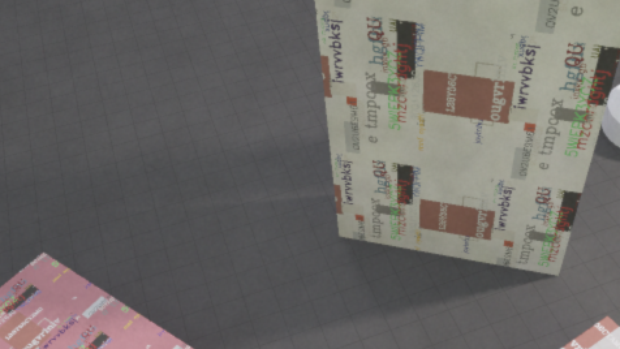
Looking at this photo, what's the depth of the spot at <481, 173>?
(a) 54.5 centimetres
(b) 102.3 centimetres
(a) 54.5 centimetres
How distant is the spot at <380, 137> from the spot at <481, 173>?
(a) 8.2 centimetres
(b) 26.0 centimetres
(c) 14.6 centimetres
(a) 8.2 centimetres
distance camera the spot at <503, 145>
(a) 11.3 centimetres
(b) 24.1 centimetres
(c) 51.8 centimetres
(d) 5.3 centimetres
(c) 51.8 centimetres
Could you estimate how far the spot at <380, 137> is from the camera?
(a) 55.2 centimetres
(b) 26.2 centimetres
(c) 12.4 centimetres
(a) 55.2 centimetres
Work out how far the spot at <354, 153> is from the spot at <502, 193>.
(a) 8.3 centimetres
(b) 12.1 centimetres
(b) 12.1 centimetres
